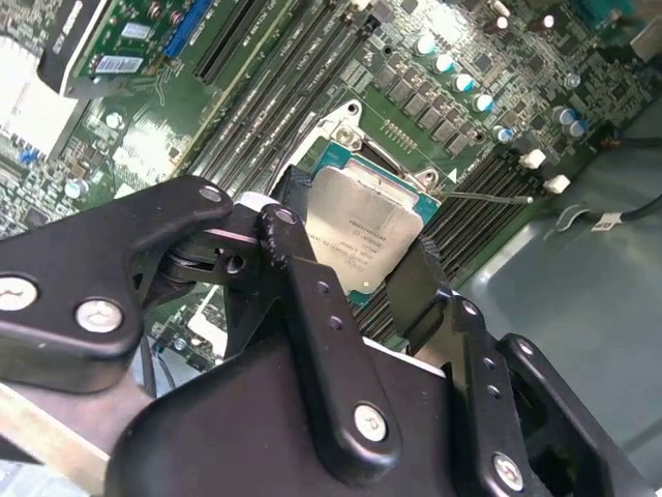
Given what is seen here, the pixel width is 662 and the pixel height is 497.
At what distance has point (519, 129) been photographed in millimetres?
218

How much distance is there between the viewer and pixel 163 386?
0.968ft

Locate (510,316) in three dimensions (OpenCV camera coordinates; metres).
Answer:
(0.093, 0.036, 0.209)

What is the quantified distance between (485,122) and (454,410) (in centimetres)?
17.5

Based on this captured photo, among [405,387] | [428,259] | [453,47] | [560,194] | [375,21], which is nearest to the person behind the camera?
[405,387]

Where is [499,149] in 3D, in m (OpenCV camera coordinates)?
(0.091, -0.051, 0.219)

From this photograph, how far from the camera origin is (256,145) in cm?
21.7

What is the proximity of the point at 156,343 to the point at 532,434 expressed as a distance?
0.22m

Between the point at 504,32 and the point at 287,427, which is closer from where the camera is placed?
the point at 287,427

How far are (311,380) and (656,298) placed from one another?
0.501 ft

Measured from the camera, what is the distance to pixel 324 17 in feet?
0.64

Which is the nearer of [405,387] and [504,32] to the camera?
[405,387]

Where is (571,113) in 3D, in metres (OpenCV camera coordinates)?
(0.124, -0.068, 0.208)

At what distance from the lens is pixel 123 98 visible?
8.25 inches

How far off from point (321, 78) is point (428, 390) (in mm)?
168

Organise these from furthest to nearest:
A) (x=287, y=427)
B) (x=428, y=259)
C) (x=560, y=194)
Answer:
(x=560, y=194), (x=428, y=259), (x=287, y=427)

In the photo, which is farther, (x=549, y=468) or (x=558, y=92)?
(x=558, y=92)

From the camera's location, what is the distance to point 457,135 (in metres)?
0.22

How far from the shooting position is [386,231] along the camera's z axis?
14.8cm

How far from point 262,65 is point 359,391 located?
0.18m

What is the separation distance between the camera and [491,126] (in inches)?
8.54

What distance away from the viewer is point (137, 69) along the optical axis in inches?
7.07

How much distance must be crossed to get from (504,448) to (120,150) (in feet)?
0.73
